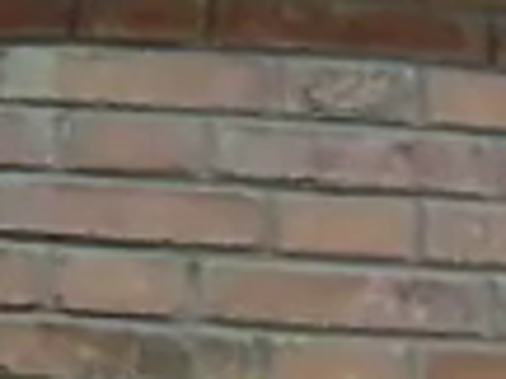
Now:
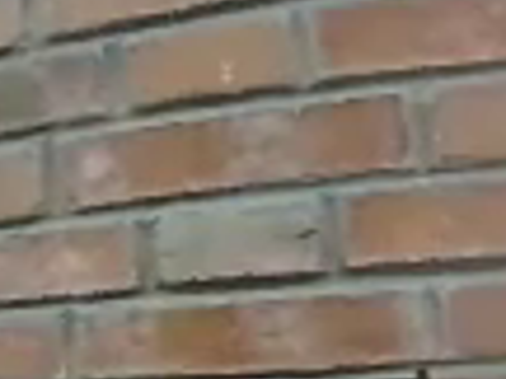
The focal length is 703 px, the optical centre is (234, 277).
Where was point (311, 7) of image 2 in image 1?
[422, 347]
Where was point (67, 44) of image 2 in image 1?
[220, 327]
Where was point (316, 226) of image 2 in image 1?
out of view
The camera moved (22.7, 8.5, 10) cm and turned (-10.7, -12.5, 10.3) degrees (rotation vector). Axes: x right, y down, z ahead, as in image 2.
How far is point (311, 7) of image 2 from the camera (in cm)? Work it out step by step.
Match in image 1: (422, 347)
Lens distortion: too large to triangulate
Estimated depth ≈ 42.5 cm
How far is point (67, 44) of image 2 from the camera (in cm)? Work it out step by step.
Match in image 1: (220, 327)
Lens distortion: too large to triangulate
Estimated depth ≈ 46.7 cm
